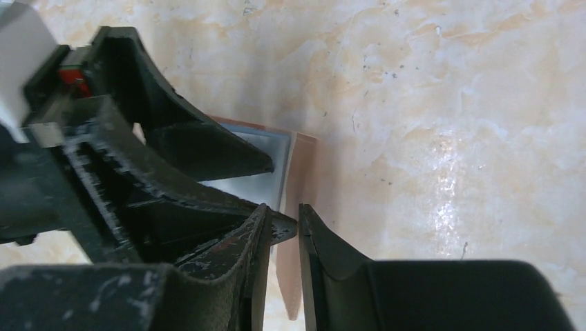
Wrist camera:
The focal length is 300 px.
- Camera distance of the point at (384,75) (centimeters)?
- approximately 20.9 cm
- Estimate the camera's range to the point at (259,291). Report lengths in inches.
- approximately 4.4 in
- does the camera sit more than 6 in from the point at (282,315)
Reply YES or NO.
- YES
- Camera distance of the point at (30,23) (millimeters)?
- approximately 108 mm
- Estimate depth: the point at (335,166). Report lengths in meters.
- approximately 0.224 m
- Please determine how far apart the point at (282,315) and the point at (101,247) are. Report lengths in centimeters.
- approximately 16.6 cm
